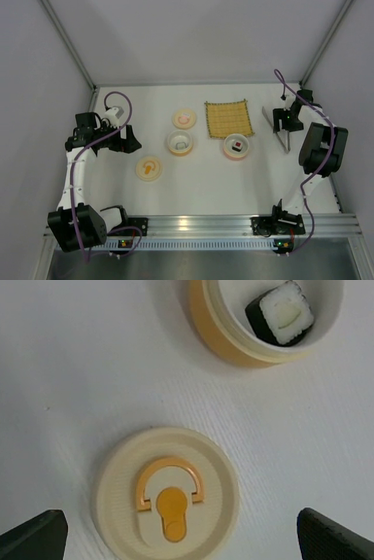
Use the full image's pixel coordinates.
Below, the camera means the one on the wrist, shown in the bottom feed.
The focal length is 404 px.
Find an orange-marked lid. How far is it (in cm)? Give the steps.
Location: (165, 500)
Opposite edges: (93, 501), (238, 501)
Size in the image = 238 - 93 = 145 px
True size ≈ 11.6 cm
Depth = focal length × true size / size in the image = 404 × 11.6 / 145 = 32.3 cm
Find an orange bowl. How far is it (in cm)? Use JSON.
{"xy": [211, 298], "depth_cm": 28.2}
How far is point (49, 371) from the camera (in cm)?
28.9
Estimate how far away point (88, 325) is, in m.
0.30
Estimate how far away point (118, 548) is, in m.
0.29
